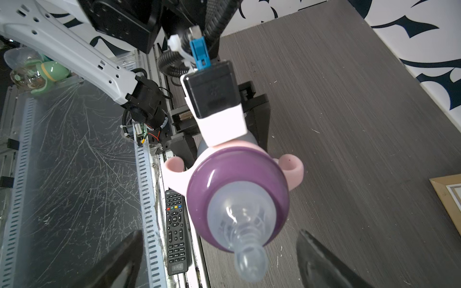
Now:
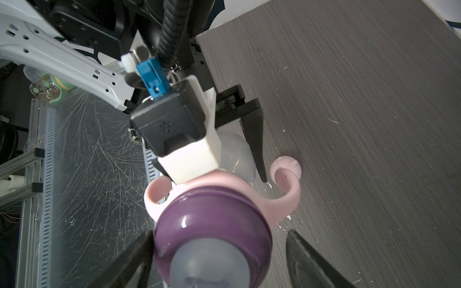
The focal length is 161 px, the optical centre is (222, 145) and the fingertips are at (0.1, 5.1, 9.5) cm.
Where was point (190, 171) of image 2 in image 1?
[222, 135]
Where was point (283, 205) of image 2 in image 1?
[292, 176]
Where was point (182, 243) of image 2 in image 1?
[218, 187]
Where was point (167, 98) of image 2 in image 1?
[218, 66]
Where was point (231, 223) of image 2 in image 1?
[261, 171]
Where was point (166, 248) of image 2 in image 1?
[203, 194]
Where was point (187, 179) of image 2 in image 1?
[217, 143]
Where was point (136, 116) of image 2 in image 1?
[191, 77]
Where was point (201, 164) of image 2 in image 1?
[233, 129]
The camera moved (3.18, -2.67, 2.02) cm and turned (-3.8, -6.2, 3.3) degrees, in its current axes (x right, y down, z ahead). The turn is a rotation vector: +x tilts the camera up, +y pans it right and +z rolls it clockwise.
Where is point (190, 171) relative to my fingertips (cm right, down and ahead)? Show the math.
Same point in image 1: (222, 135)
Lens distortion: small
Corrected for the turn = (222, 135) rotated by (3.8, 6.2, -3.3) degrees = (239, 124)
Shift in x = 239 − 190 = 49 px
Pixels from centre = 239 − 222 = 17 px
Depth = (focal length × move right − pixels from centre × move ahead) ÷ shift = (161 × 3.18 − 17 × 2.02) ÷ 49 = (511.98 − 34.34) ÷ 49 = 477.64 ÷ 49 = 9.7 cm
Right of the camera = (x − centre x) × depth ÷ focal length = (190 − 222) × 9.7 ÷ 161 = -1.9 cm
Down from the camera = (y − centre y) × depth ÷ focal length = (171 − 145) × 9.7 ÷ 161 = 1.6 cm
Offset = (right, down, depth) − fingertips = (-1.9, 1.6, 9.7) − (0.1, 5.1, 9.5) = (-2.0, -3.5, 0.2) cm
Would closing now pinch that exact spot? no
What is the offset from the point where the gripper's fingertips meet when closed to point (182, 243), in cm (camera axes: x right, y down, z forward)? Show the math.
Same point in image 1: (218, 187)
Lens distortion: small
Corrected for the turn = (218, 187) rotated by (3.8, 6.2, -3.3) degrees = (237, 176)
Shift in y = 176 − 243 = -67 px
Pixels from centre = 176 − 145 = 31 px
Depth = (focal length × move down − pixels from centre × move ahead) ÷ shift = (161 × (-2.67) − 31 × 2.02) ÷ (-67) = (-429.87 − 62.62) ÷ (-67) = -492.49 ÷ (-67) = 7.4 cm
Right of the camera ≈ -1.8 cm
Down from the camera ≈ 4.2 cm
Offset = (right, down, depth) − fingertips = (-1.8, 4.2, 7.4) − (0.1, 5.1, 9.5) = (-1.9, -0.9, -2.1) cm
Would closing now pinch that exact spot? maybe
